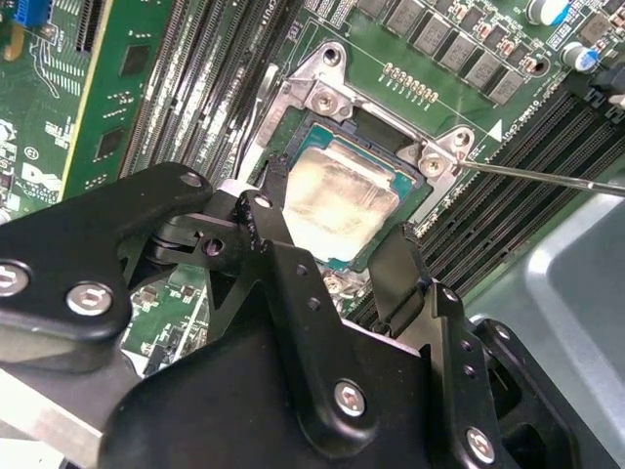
0.2 meters — is the thin metal locking lever seen at (548, 178) closer than that to the camera? (yes/no)
Yes

0.055 meters — is the spot at (108, 26) closer than that to the camera? (yes/no)
No

0.056 meters — is the spot at (413, 79) closer than that to the camera? (yes/no)
No

0.2 meters — is the spot at (548, 28) closer than that to the camera? (yes/no)
Yes

0.25 meters — is the spot at (479, 278) closer than that to the camera? (yes/no)
Yes

0.048 meters — is the spot at (378, 427) closer than that to the camera? (yes/no)
No

